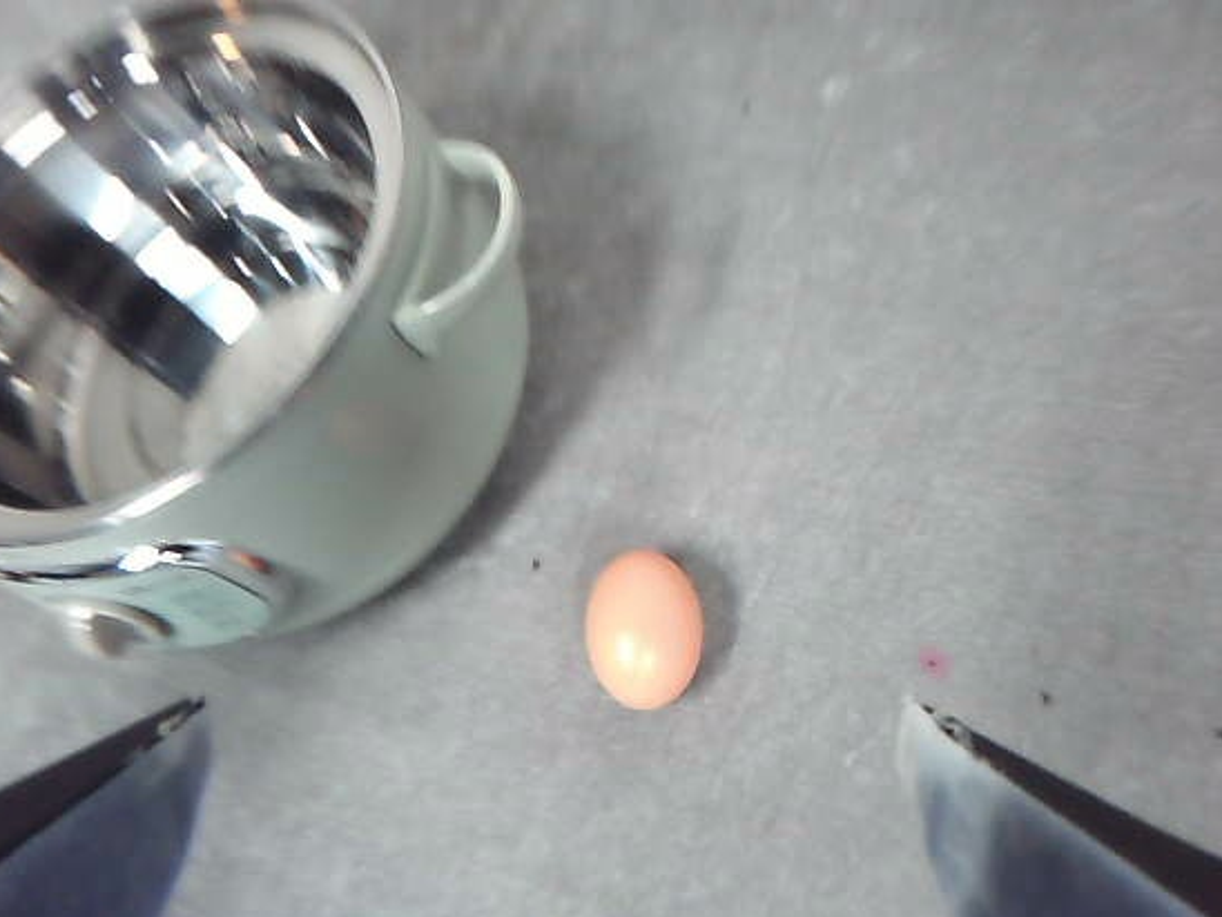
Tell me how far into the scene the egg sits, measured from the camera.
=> 352mm
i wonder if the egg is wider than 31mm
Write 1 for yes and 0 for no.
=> 1
